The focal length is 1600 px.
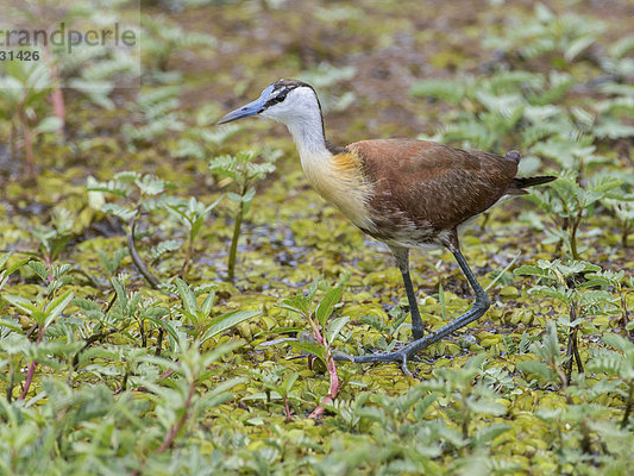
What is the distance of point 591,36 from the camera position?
16.1 m

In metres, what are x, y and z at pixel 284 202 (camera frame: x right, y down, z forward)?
(-0.26, -0.29, 13.10)

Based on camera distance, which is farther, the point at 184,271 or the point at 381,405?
the point at 184,271

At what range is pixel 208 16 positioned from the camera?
20.0 metres

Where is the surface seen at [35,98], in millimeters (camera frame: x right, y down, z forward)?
(-2261, -1121, 12798)

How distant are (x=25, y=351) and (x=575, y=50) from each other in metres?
10.1

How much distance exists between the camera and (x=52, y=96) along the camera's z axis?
1522 cm

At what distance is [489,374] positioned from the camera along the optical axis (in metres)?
7.96

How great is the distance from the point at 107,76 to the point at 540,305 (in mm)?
7025

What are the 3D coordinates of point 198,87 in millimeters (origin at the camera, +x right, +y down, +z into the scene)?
(-1261, -1595, 16922)

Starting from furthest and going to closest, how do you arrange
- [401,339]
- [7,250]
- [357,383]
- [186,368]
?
[7,250]
[401,339]
[357,383]
[186,368]

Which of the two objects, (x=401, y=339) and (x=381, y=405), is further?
(x=401, y=339)

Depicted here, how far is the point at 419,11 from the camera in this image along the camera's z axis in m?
20.3

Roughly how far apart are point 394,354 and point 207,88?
8.57 meters

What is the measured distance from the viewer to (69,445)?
6.42 meters

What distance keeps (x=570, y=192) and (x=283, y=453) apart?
346 cm

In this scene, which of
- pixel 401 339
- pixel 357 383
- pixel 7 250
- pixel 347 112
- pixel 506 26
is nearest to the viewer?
pixel 357 383

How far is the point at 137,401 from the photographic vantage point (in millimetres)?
6778

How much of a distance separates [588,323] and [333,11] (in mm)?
10933

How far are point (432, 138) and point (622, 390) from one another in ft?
20.7

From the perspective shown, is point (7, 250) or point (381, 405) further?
point (7, 250)

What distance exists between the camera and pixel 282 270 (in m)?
11.3

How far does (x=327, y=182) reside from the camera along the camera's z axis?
28.1 ft
